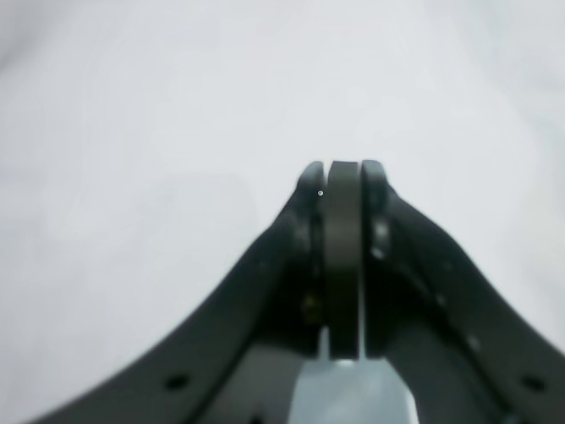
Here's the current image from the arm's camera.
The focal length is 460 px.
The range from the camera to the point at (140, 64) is 19.2 centimetres.
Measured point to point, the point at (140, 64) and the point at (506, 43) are 14.0 centimetres apart.
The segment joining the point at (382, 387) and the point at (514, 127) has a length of 10.6 centimetres.
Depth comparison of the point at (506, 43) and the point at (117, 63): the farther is the point at (117, 63).
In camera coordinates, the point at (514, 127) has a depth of 16.0 centimetres.
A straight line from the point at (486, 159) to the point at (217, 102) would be 10.3 centimetres long.
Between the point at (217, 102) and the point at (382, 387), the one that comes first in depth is the point at (382, 387).
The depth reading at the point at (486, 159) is 16.1 centimetres.
